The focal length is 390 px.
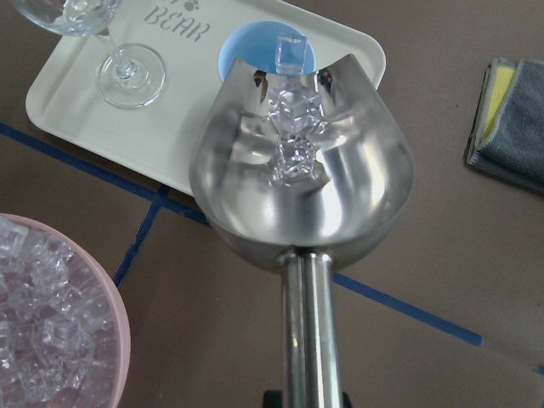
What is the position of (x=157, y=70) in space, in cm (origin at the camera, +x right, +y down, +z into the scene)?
(-11.6, -13.4, 39.6)

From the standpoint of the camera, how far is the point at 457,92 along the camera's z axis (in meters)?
0.398

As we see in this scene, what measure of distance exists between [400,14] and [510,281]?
0.289 m

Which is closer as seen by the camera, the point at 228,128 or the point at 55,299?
the point at 228,128

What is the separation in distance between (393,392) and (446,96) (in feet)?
0.940

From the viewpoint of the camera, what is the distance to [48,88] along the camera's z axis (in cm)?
39.0

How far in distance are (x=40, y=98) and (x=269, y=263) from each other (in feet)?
1.173

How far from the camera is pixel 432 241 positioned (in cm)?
36.7

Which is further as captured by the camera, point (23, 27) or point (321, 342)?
point (23, 27)

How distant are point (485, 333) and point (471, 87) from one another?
0.788ft

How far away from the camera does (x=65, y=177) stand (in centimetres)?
37.5

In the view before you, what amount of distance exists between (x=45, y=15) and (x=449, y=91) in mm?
359

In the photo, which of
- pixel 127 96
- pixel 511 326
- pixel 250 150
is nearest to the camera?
pixel 250 150

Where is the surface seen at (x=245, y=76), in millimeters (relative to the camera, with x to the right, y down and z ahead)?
(-14, -66, 204)

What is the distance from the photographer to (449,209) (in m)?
0.374

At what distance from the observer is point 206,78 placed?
396 mm

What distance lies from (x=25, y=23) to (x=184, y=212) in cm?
26.6

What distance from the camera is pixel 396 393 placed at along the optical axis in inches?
13.40

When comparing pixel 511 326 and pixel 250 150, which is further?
pixel 511 326

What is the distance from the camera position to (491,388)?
0.342 metres

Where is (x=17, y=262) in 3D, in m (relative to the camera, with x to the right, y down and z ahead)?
(-0.181, 0.042, 0.278)

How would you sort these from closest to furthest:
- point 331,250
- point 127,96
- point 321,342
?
1. point 321,342
2. point 331,250
3. point 127,96

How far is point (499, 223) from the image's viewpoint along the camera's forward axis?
0.371m
